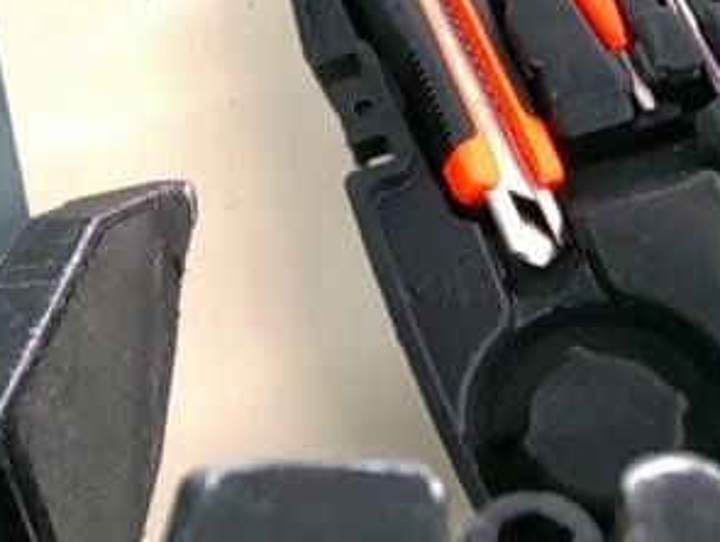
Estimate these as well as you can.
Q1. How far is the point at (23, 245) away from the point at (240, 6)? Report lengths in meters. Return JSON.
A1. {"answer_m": 0.237}

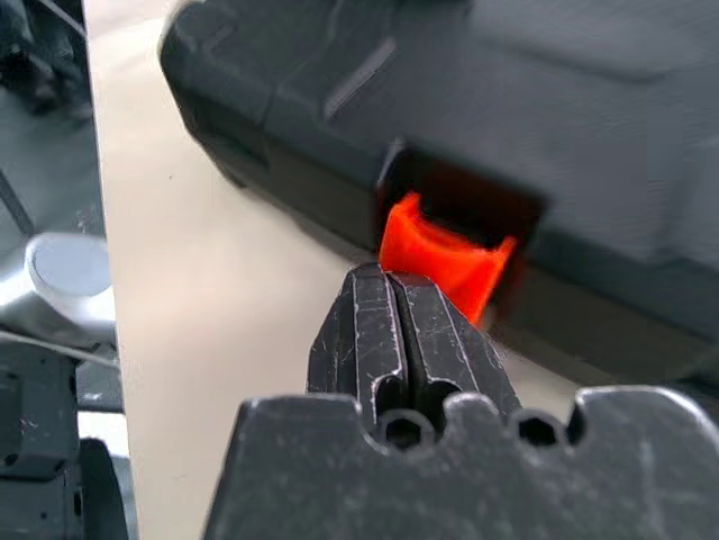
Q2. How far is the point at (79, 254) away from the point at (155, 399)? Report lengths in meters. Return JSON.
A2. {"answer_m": 0.251}

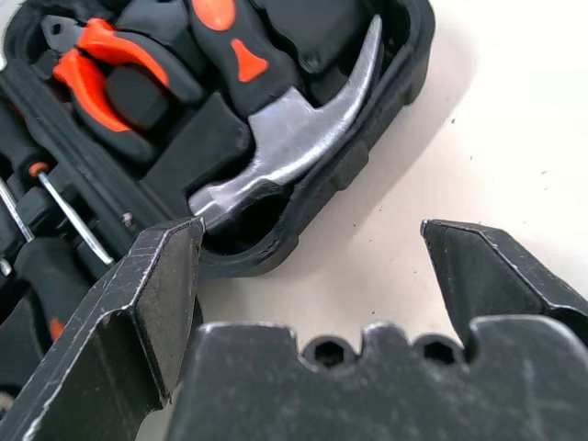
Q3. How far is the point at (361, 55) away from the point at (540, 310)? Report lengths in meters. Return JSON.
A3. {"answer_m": 0.107}

